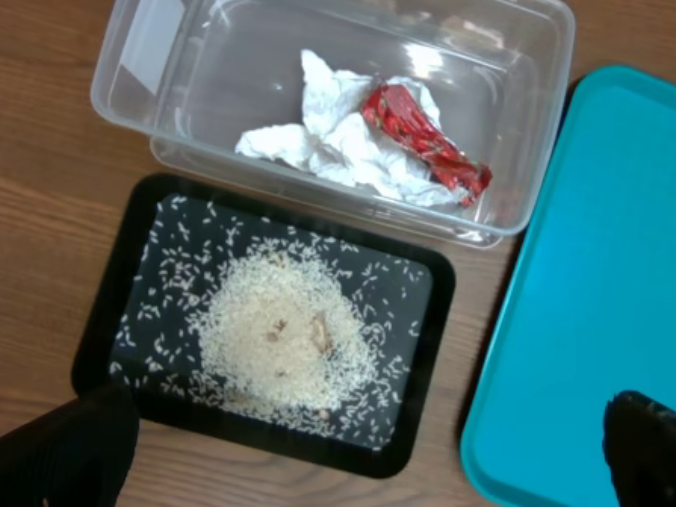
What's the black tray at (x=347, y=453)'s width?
19.8cm

